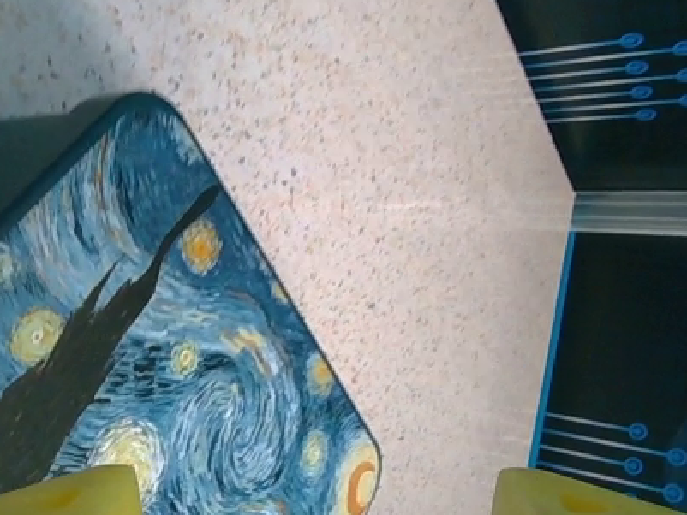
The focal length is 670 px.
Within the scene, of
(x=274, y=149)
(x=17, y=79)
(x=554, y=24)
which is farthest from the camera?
(x=554, y=24)

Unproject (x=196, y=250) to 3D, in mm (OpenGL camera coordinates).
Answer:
(-36, 2, -161)

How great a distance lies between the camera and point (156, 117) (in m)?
0.15

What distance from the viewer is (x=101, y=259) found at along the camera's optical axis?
13.8cm

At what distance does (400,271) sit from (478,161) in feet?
0.50

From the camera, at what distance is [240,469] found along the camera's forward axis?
0.592 ft

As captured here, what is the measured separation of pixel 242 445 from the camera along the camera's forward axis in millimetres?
180

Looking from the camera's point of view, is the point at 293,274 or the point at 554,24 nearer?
the point at 293,274

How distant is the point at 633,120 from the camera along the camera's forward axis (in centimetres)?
68.3

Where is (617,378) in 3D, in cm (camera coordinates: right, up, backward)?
(30.6, -13.6, -76.2)

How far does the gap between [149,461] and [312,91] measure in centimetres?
22.2

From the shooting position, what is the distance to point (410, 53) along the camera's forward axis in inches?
16.44

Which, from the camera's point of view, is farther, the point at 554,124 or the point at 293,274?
the point at 554,124

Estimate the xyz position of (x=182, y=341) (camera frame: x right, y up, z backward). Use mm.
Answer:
(-39, -20, -159)

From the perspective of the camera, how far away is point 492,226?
566 mm

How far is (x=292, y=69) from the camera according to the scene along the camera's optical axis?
1.029 ft

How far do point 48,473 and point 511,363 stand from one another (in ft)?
1.79

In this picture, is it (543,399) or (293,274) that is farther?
(543,399)

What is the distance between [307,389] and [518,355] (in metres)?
0.48

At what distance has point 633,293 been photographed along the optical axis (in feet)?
2.60

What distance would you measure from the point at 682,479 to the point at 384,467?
429mm

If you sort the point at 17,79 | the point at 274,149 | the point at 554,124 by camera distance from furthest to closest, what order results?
the point at 554,124, the point at 274,149, the point at 17,79

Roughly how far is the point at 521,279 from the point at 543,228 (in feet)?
0.29
